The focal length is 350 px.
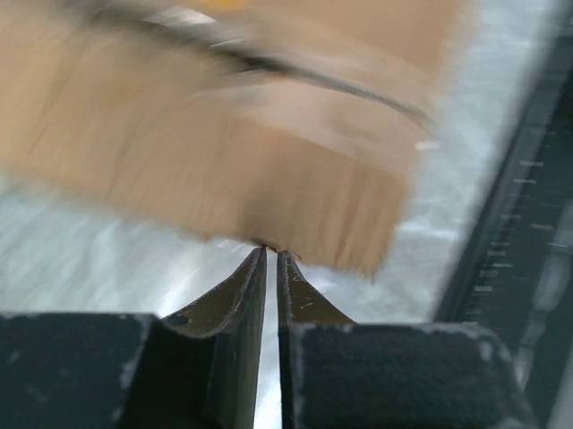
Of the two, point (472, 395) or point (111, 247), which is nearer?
point (472, 395)

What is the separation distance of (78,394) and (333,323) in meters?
0.06

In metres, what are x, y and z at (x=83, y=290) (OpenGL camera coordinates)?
(-0.178, -0.066, -0.306)

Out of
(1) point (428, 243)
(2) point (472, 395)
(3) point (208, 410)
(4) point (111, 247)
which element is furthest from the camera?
(1) point (428, 243)

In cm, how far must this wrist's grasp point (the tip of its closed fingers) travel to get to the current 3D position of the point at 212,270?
18.5

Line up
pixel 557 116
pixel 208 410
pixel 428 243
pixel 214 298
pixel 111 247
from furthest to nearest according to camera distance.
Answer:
pixel 557 116 → pixel 428 243 → pixel 111 247 → pixel 214 298 → pixel 208 410

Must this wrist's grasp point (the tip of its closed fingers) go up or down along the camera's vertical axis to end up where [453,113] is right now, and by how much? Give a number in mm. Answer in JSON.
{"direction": "up", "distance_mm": 125}

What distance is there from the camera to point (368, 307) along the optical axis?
33.6 cm

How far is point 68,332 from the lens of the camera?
1.31 inches

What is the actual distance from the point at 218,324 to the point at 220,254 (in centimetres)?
25.4

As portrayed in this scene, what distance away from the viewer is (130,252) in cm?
31.4

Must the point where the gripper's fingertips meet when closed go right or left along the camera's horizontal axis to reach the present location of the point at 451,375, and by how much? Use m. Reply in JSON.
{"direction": "right", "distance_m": 0.021}

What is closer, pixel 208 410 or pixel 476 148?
pixel 208 410

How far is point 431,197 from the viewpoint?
35.3 cm

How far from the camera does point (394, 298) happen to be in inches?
13.38

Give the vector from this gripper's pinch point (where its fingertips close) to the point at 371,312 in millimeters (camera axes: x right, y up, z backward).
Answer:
(88, -74, -187)

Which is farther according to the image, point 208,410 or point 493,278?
point 493,278

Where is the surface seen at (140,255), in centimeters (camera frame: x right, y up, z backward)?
(-13.1, -3.5, -31.4)

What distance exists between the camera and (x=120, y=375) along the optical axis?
3.1cm

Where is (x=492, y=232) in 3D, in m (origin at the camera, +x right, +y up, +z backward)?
(0.213, -0.017, -0.357)

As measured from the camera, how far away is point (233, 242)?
0.33 metres

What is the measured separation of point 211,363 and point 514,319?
394 millimetres

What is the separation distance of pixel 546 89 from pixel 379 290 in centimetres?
28.9

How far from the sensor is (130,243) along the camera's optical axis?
0.31m

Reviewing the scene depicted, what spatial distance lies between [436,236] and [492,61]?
0.665 feet

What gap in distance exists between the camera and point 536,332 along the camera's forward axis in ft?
1.15

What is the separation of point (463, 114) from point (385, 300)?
0.21 m
